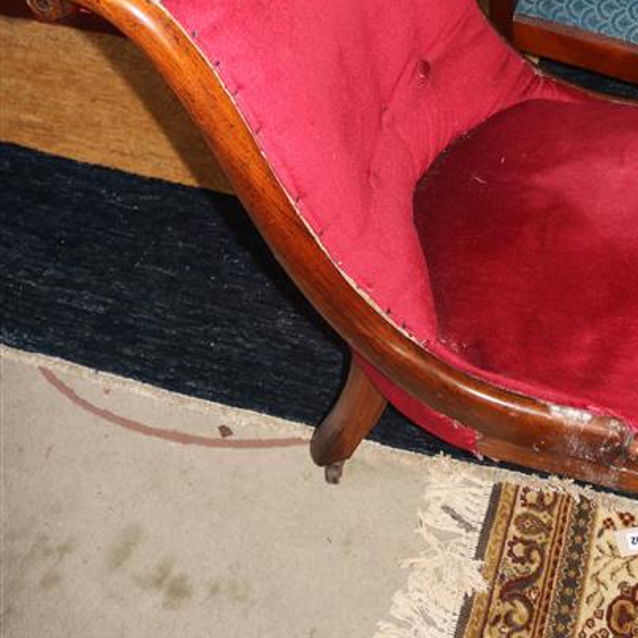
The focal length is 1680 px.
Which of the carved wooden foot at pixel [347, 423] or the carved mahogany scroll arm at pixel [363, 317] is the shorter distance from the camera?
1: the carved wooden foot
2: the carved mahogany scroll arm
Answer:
2
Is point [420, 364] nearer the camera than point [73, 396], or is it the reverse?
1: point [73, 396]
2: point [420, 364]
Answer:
2
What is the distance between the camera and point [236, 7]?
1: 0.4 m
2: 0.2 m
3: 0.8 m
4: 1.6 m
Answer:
4
